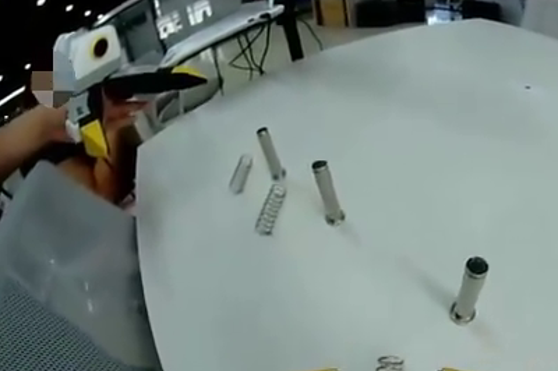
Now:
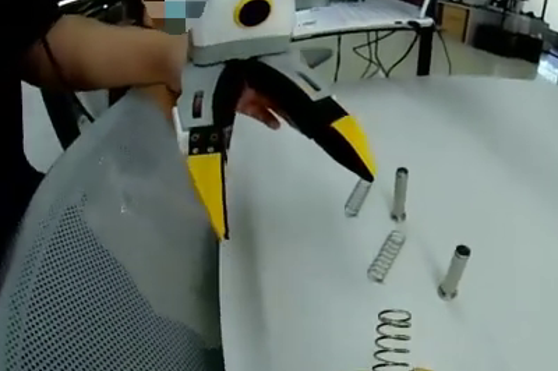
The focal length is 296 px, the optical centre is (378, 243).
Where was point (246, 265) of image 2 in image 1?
[161, 270]
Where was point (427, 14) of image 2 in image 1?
[276, 3]
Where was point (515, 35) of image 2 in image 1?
[395, 2]
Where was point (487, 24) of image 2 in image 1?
[365, 1]
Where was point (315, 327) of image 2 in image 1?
[223, 295]
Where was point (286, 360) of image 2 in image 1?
[205, 335]
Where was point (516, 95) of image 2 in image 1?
[389, 45]
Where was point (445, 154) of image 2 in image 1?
[319, 112]
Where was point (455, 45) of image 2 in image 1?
[341, 31]
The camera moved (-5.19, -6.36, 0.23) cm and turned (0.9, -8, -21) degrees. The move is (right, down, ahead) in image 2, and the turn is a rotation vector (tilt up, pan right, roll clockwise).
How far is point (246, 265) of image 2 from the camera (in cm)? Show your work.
In image 1: (161, 270)
Lens distortion: too large to triangulate
Depth by eye ≈ 26.1 cm
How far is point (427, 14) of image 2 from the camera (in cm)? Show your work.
In image 1: (276, 3)
Lens distortion: too large to triangulate
Depth by eye ≈ 41.6 cm
